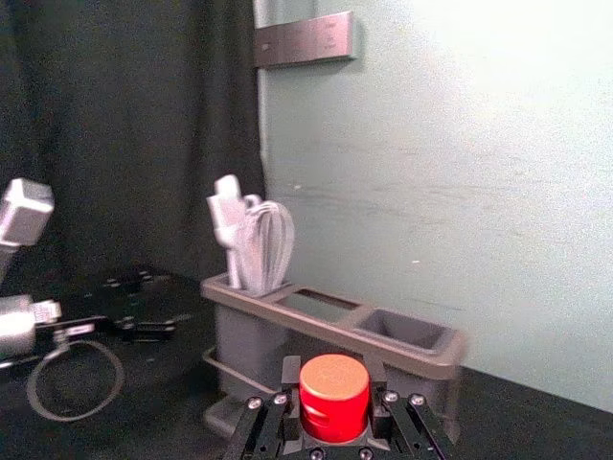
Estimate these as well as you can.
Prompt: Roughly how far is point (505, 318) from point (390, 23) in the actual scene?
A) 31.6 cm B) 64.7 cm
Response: B

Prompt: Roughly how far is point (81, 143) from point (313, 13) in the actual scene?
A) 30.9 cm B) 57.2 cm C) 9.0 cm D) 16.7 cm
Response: B

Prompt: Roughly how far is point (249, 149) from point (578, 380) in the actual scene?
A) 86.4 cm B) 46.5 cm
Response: A

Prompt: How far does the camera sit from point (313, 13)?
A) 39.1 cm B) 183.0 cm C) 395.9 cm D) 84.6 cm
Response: D

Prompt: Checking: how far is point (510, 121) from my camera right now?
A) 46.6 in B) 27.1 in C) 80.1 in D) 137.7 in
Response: B

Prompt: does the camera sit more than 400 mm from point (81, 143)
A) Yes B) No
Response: A

